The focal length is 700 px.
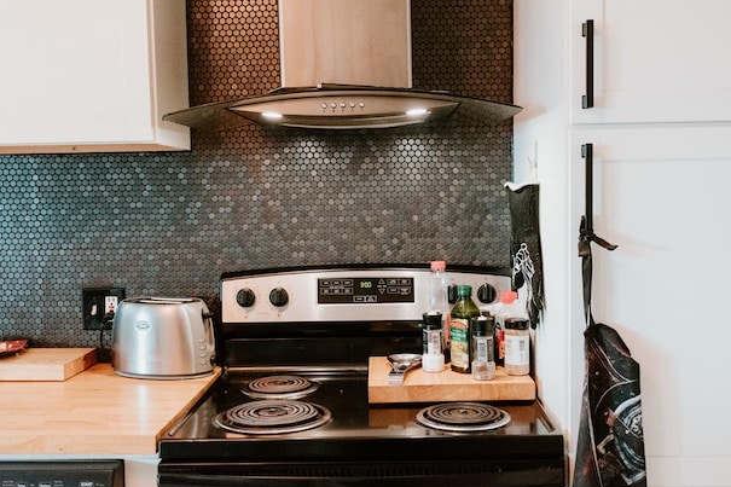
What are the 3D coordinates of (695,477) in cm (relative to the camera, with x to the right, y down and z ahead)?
(69, 49, 147)

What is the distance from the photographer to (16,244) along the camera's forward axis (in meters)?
2.07

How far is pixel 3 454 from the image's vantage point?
4.69ft

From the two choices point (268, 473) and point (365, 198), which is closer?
point (268, 473)

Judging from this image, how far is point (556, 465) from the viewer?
56.1 inches

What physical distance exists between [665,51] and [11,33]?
150 cm

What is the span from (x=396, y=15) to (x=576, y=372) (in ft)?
3.10

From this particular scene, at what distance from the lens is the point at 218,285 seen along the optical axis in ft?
6.74

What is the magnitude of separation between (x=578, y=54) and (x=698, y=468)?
0.89 m

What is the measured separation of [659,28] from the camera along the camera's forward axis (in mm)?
1417

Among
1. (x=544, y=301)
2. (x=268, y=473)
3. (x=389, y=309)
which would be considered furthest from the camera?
(x=389, y=309)

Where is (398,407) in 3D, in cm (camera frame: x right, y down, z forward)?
(8, 39, 166)

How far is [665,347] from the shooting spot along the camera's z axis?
145 cm

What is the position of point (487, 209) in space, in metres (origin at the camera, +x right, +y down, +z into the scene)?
(0.35, -0.10, 2.02)

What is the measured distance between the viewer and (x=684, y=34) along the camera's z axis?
1417 millimetres

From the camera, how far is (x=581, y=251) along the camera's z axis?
1396 mm

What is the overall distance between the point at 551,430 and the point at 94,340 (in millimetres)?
1345

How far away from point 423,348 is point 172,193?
858mm

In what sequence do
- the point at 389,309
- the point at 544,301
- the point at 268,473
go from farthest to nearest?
1. the point at 389,309
2. the point at 544,301
3. the point at 268,473

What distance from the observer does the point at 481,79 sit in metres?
2.01

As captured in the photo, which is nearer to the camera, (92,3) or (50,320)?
(92,3)

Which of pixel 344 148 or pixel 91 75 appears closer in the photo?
pixel 91 75

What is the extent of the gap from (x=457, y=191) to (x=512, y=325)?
18.5 inches
